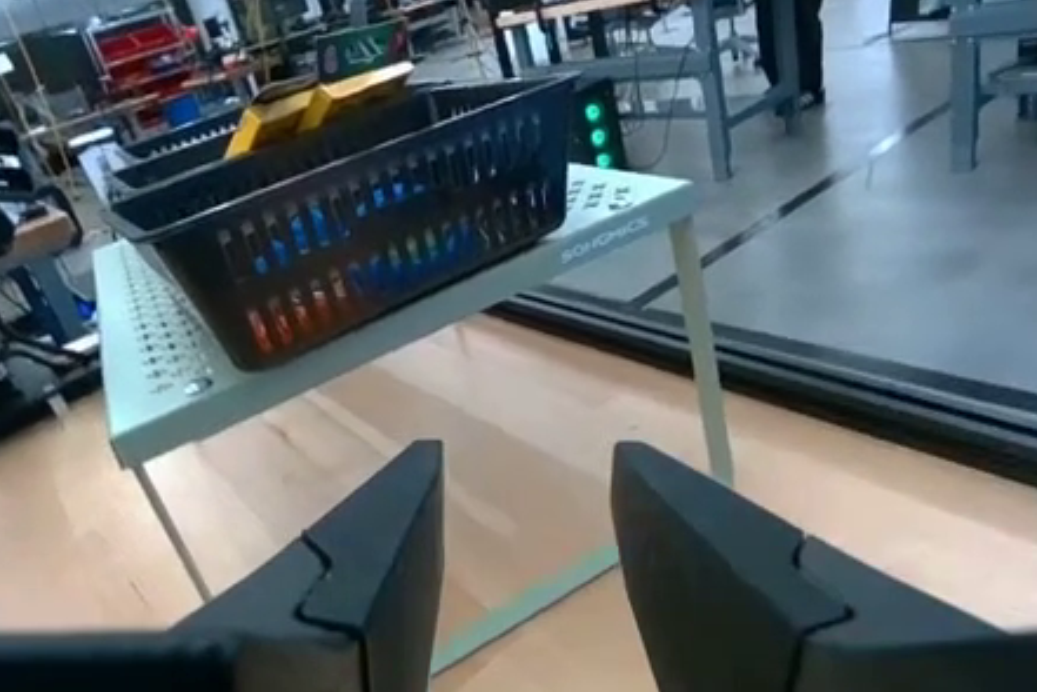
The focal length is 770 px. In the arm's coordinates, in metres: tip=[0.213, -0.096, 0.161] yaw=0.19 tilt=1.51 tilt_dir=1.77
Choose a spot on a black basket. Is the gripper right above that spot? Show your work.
Black basket: at (304, 234)
Going straight down, the gripper lands: below the picture
Error right in the picture: about -0.056 m
Error up in the picture: about 0.127 m
Picture right, in the arm's axes = (cos(yaw), sin(yaw)) = (cos(0.19), sin(0.19)) = (0.982, 0.189)
Picture up, in the arm's axes = (-sin(yaw), cos(yaw)) = (-0.189, 0.982)
Move = error right * picture right + error up * picture up = -0.056 * (0.982, 0.189) + 0.127 * (-0.189, 0.982) = (-0.079, 0.114) m
New position = tip + move = (0.213, -0.096) + (-0.079, 0.114) = (0.134, 0.018) m
Distance to move = sqrt((-0.079)^2 + 0.114^2) = 0.139 m
Lined up (within 0.02 m)? 0.139 >= 0.02, so no
